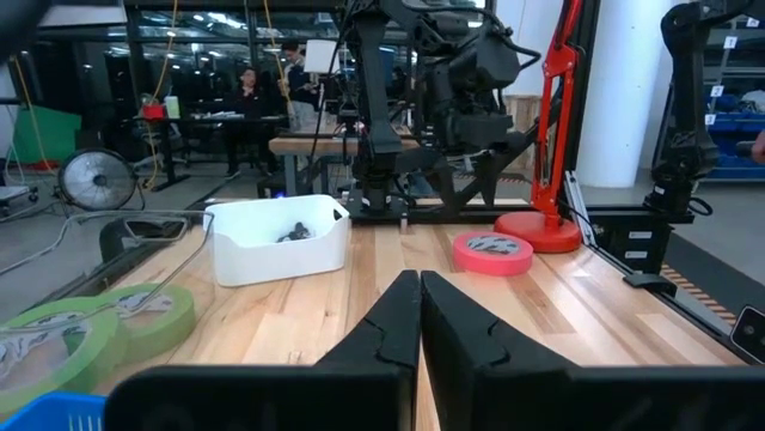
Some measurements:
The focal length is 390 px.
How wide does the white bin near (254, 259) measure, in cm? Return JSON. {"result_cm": 18.3}
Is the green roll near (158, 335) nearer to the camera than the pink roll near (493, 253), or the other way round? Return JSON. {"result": "green roll"}
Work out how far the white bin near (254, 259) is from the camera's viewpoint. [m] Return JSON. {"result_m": 0.510}
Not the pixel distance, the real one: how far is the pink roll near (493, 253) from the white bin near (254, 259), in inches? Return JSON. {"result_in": 13.3}
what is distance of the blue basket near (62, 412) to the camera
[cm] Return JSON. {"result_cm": 25.3}
